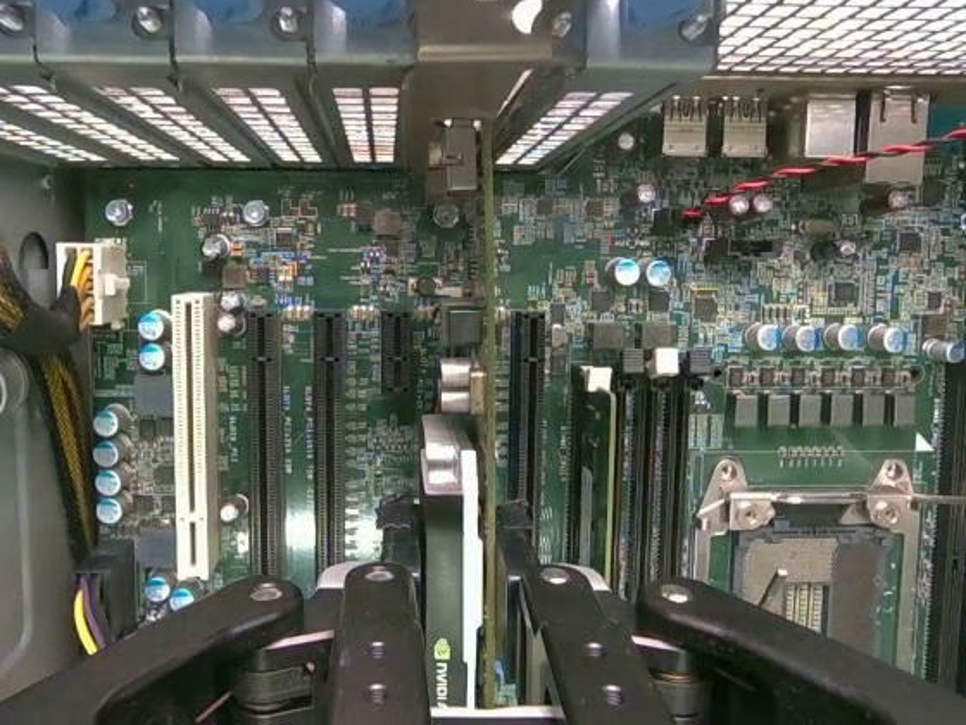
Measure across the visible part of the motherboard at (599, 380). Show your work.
Physical span ≈ 27.5 cm
Opposite edges: (91, 344), (945, 405)
Span in pixels = sqrt((945 - 91)^2 + (405 - 344)^2) = 856 px
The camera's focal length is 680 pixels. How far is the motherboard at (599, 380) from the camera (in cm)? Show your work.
Distance = focal length * physical span / span in pixels = 680 * 27.5 / 856 = 21.8 cm
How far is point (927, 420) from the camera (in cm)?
22.0
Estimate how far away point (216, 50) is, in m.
0.10
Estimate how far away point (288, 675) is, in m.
0.10
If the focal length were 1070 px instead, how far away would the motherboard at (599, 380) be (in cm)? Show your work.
Distance = focal length * physical span / span in pixels = 1070 * 27.5 / 856 = 34.4 cm
